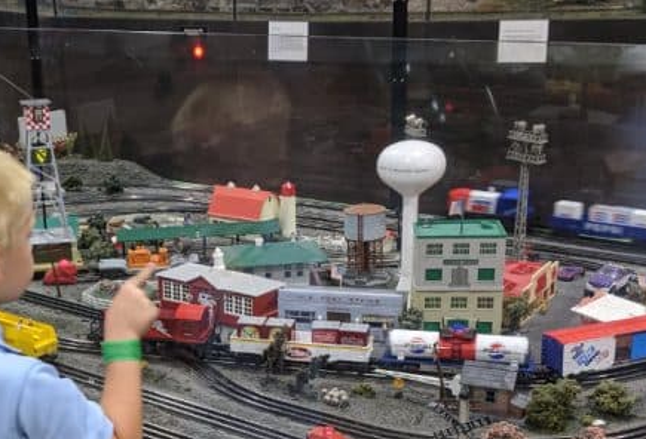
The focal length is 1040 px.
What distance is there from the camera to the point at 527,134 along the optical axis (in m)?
2.19

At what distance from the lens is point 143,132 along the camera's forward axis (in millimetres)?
2726

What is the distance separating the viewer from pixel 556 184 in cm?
225

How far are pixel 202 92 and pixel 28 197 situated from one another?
4.19ft

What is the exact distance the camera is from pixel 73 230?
2427mm

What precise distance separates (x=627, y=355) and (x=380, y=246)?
0.57 m

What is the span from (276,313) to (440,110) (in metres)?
0.60

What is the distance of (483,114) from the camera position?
2.20 m

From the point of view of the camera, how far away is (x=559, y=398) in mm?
1675

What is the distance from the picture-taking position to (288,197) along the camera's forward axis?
8.22 feet

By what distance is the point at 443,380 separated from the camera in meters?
1.75

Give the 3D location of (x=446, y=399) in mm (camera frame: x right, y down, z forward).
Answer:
(199, 294, 1707)

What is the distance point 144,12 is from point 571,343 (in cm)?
342

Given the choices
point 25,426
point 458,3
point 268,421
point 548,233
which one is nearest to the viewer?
point 25,426

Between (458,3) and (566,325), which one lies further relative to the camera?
(458,3)

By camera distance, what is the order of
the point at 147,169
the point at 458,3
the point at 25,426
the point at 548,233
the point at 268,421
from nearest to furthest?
the point at 25,426, the point at 268,421, the point at 548,233, the point at 147,169, the point at 458,3

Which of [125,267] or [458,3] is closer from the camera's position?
[125,267]

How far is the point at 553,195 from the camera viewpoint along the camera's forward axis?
2258 millimetres

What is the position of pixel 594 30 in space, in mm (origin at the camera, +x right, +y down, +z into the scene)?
(1045, -730, 4226)

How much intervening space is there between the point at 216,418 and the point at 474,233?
57cm

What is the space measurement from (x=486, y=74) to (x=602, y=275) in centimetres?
47

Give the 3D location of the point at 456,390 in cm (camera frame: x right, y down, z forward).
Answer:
(22, 28, 171)
